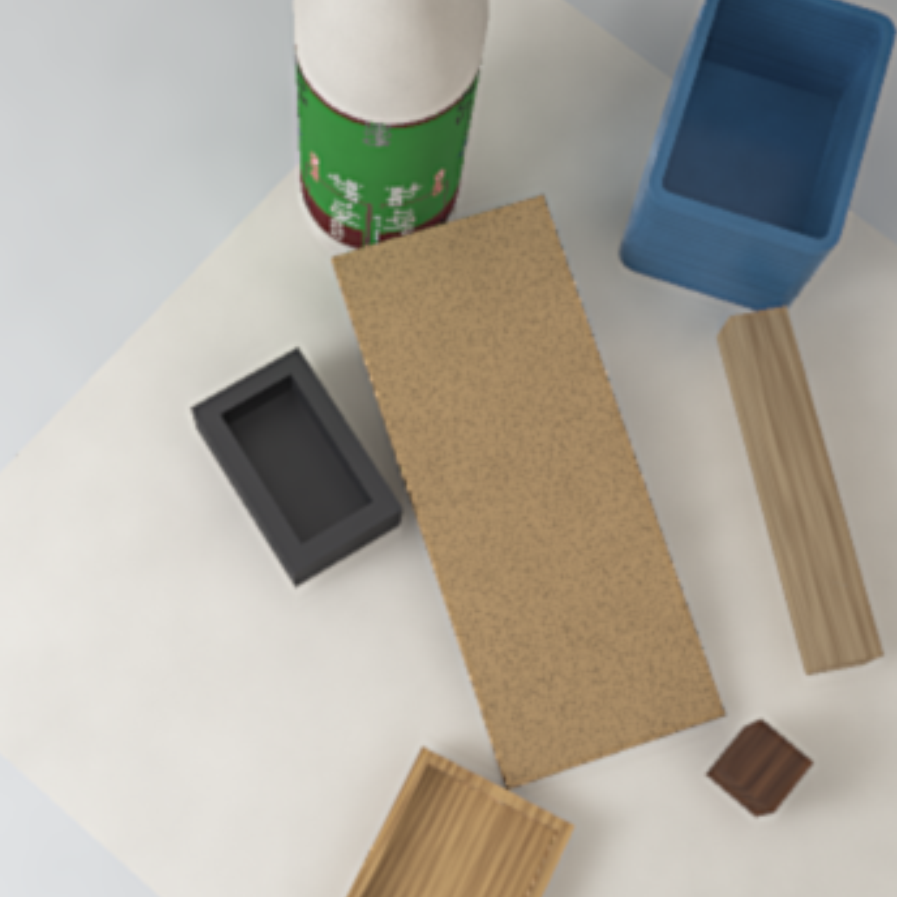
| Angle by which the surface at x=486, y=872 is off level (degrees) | 0° |
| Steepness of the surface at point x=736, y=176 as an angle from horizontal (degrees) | 0° |
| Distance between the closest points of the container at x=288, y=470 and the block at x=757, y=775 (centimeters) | 15.5 centimeters |
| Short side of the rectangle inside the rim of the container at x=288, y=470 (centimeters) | 3.3 centimeters |
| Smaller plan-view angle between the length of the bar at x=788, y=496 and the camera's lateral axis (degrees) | 79° |
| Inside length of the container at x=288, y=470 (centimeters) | 6.2 centimeters |
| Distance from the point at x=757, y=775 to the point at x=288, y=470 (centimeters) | 21.7 centimeters |
